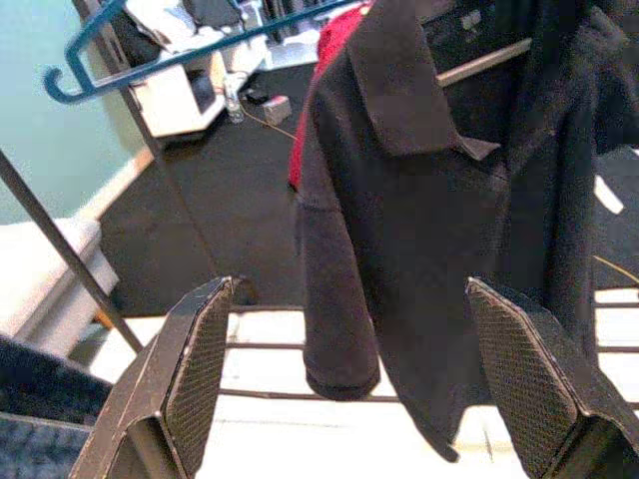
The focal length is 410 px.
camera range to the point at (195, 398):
3.2 in
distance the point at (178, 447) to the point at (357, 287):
10.8 in
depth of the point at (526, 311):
3.5 in
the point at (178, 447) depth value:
2.8 in
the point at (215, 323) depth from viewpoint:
3.8 in
